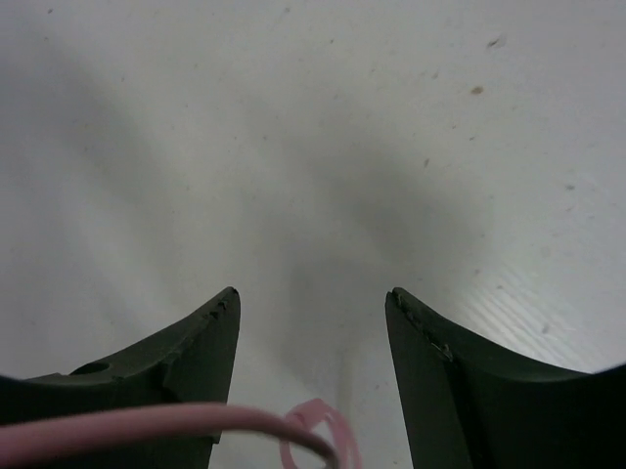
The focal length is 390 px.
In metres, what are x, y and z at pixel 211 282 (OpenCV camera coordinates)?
(-0.070, 0.028, 0.250)

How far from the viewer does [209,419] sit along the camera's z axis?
0.344 ft

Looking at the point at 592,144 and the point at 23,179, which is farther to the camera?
the point at 23,179

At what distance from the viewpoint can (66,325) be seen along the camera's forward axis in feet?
0.931

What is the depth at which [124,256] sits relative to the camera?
27.1cm

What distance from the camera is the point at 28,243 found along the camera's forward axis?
0.978 ft

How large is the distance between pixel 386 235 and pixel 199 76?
0.167 meters

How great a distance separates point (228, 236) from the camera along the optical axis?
24.8 centimetres

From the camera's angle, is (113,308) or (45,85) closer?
(113,308)

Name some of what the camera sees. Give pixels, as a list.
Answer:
- pink cable (147, 422)

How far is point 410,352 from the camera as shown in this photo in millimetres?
114

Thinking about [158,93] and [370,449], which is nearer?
[370,449]

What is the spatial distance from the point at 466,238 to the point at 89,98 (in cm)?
28.6

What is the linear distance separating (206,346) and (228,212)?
0.156 metres

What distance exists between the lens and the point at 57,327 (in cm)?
28.6

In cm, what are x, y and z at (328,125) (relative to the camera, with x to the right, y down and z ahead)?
(0.5, -6.9, 23.2)

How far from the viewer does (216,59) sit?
0.256 metres

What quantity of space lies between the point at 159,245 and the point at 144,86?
0.116m
